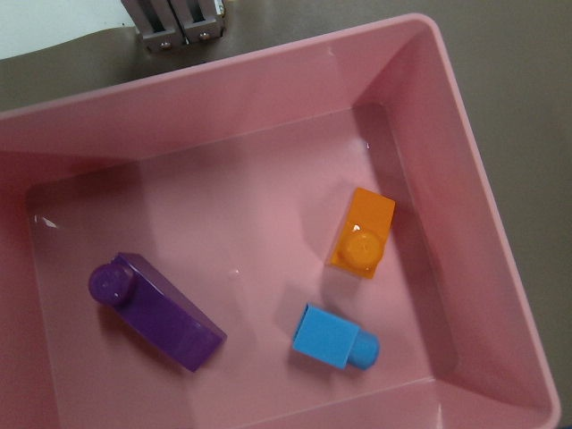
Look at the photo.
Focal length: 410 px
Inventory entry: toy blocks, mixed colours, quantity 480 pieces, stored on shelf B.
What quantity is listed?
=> 480 pieces
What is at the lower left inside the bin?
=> It is a purple toy block with a round stud at one end.
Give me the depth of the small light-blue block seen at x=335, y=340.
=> 11.1 inches
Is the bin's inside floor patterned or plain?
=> The floor of the bin is plain pink with no printed pattern.
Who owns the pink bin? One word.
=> Unknown
